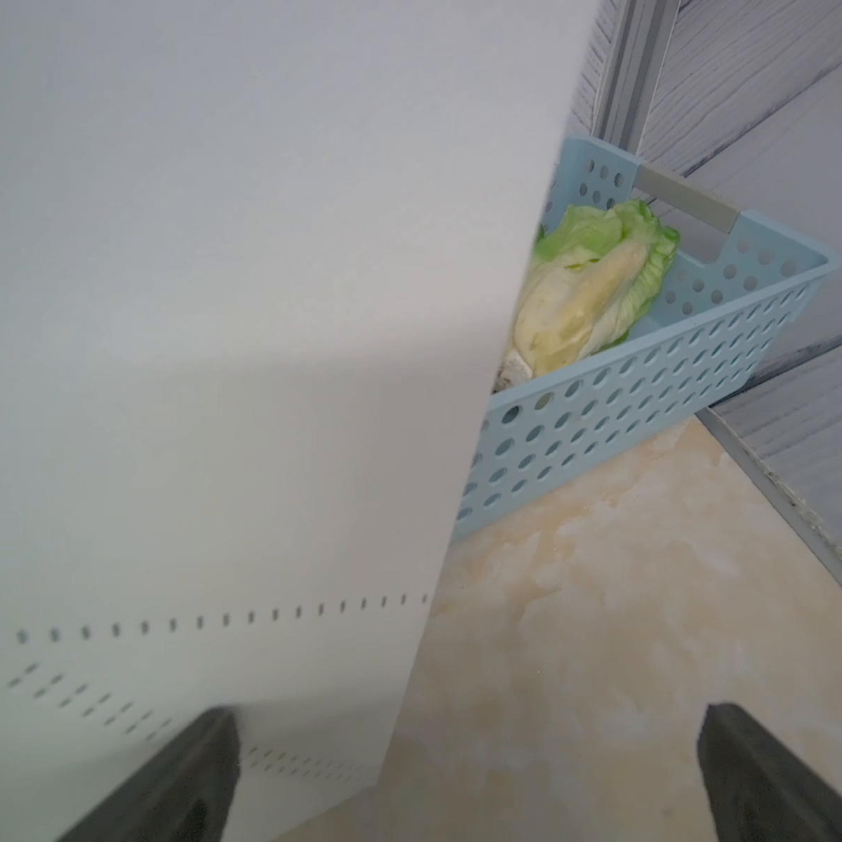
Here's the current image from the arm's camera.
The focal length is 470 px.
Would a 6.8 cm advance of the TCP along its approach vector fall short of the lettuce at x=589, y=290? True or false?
true
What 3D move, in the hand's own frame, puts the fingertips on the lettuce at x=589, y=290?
5.7 cm right, then 5.1 cm up, then 16.5 cm forward
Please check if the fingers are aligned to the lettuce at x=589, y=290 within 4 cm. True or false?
false
